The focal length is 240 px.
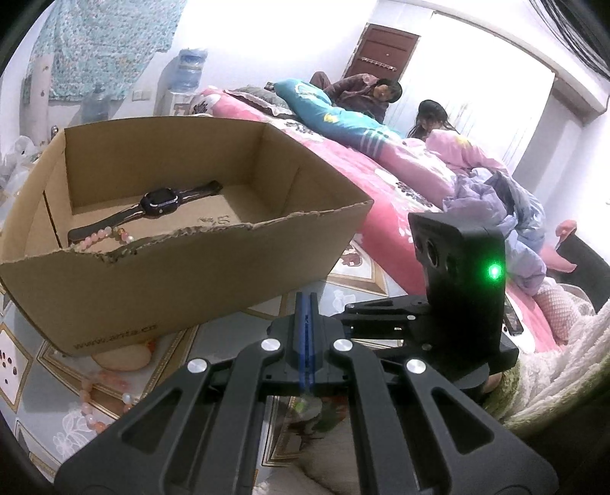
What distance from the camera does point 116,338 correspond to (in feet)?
0.378

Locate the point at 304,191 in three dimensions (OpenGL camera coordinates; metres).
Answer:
(-0.003, 0.064, -0.284)

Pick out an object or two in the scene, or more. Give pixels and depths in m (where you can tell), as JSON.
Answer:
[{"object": "box", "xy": [183, 244], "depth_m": 0.106}, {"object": "watch", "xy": [158, 204], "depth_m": 0.241}, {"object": "pink bed", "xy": [381, 183]}, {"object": "pink bead bracelet", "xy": [103, 236]}]

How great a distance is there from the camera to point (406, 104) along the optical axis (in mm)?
2193

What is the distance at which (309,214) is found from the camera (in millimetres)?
159

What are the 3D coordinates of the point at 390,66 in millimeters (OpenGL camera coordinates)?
(1031, 2175, -2112)

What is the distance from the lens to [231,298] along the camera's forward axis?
176 mm

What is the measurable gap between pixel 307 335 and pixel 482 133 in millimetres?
2749

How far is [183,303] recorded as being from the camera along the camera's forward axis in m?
0.140

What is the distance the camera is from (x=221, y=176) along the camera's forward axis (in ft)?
1.098

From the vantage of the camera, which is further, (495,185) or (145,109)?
(145,109)

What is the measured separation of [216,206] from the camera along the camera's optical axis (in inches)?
11.91

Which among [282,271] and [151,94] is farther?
[151,94]

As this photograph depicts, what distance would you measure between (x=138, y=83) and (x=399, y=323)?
7.534ft

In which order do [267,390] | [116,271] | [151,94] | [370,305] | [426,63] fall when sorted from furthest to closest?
[426,63] > [151,94] > [370,305] > [116,271] > [267,390]

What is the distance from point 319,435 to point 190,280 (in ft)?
0.512

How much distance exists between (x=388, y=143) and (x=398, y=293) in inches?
22.08

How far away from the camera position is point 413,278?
365 millimetres
